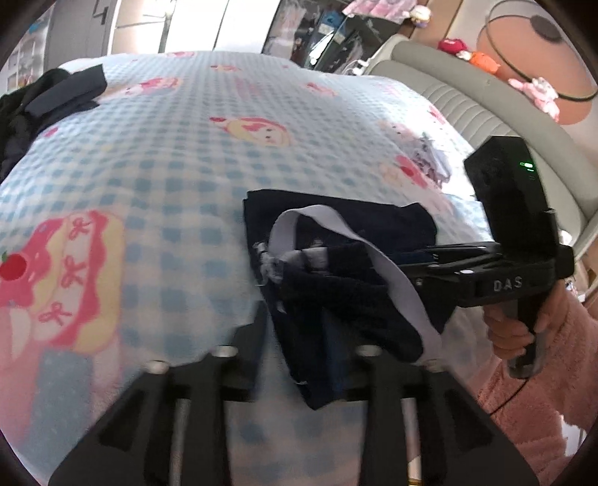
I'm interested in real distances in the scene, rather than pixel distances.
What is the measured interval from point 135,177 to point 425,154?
1.834 feet

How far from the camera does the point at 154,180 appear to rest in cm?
17.7

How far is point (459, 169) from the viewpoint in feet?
1.398

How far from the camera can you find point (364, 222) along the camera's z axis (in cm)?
21.2

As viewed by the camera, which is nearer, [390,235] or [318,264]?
[318,264]

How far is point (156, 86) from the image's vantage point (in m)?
0.377

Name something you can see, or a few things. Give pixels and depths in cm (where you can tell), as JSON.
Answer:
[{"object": "blue checked bedspread", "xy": [187, 180], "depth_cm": 19.1}, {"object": "dark navy garment", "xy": [348, 269], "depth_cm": 11.8}, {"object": "white elastic waistband", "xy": [396, 284], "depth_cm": 11.5}, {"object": "small pale cloth", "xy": [434, 157], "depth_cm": 42.6}, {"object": "padded grey headboard", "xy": [497, 112]}]

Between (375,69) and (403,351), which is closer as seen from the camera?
(403,351)

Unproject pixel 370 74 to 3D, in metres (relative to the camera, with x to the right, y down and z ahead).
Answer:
(0.479, -1.080, 1.074)

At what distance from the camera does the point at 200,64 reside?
23.55 inches

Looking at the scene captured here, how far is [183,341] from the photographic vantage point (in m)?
0.109

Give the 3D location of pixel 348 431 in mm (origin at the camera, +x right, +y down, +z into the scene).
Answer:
(32, 110, 102)

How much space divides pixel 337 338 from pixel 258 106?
1.514 ft

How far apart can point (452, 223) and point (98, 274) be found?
453 millimetres

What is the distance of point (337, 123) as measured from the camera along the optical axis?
0.467m

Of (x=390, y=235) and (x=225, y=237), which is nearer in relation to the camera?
(x=225, y=237)

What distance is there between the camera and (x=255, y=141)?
28.7 cm

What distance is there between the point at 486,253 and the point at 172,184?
27.0cm
